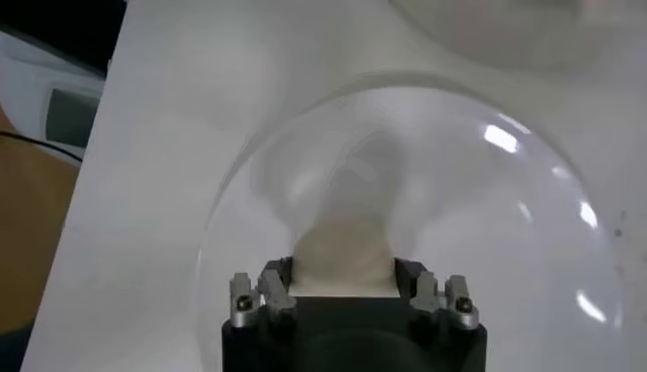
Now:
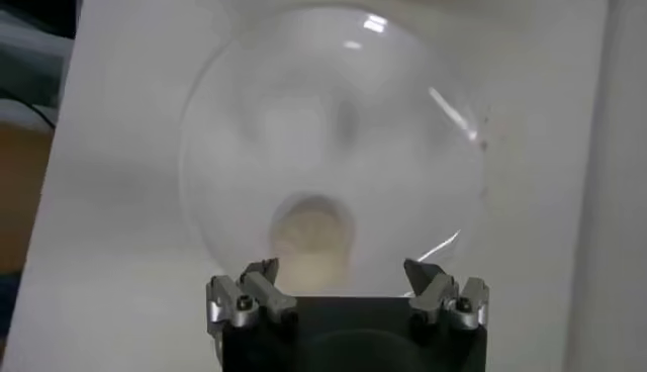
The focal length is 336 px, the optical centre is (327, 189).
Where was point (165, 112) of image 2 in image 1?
[187, 216]
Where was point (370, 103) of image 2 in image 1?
[452, 208]
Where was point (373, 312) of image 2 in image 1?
on the gripper
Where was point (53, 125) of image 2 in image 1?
hidden
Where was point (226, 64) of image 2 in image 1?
[264, 160]
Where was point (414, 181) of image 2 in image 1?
[512, 316]
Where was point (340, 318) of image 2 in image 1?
on the gripper
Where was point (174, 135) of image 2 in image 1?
[196, 246]
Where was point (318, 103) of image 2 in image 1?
[382, 208]
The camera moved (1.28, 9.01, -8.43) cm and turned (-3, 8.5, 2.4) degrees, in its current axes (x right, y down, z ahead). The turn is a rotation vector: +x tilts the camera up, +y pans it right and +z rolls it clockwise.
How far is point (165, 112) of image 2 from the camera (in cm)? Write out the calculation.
Match in image 1: (187, 216)
Lens distortion: small
With the camera's turn undone = (187, 216) rotated by (3, -8.5, -2.4) degrees = (126, 207)
Parallax in y = 207 − 112 = 95 px
Pixels from centre = 207 − 189 = 18 px
Depth = (focal length × move down − pixels from centre × move ahead) ÷ parallax = (336 × 9.01 − 18 × (-8.43)) ÷ 95 = (3027.36 − (-151.74)) ÷ 95 = 3179.1 ÷ 95 = 33.5 cm
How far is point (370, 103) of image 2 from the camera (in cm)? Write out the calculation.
Match in image 1: (452, 208)
Lens distortion: small
With the camera's turn undone = (452, 208) rotated by (3, -8.5, -2.4) degrees = (398, 186)
Parallax in y = 186 − 103 = 83 px
Pixels from centre = 186 − 189 = -3 px
Depth = (focal length × move down − pixels from centre × move ahead) ÷ parallax = (336 × 9.01 − (-3) × (-8.43)) ÷ 83 = (3027.36 − 25.29) ÷ 83 = 3002.07 ÷ 83 = 36.2 cm
